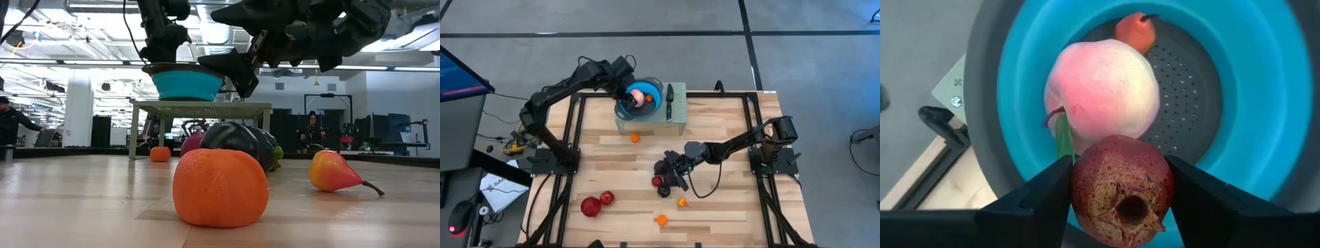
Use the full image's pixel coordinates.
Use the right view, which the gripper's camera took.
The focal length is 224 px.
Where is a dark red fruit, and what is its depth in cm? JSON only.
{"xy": [1120, 189], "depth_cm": 8.0}
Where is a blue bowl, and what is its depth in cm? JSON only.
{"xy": [1251, 89], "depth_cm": 15.0}
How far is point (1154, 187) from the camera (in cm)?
8.2
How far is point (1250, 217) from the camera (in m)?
0.053
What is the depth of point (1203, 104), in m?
0.186
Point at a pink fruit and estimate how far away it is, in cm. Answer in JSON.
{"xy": [1104, 89], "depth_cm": 12.1}
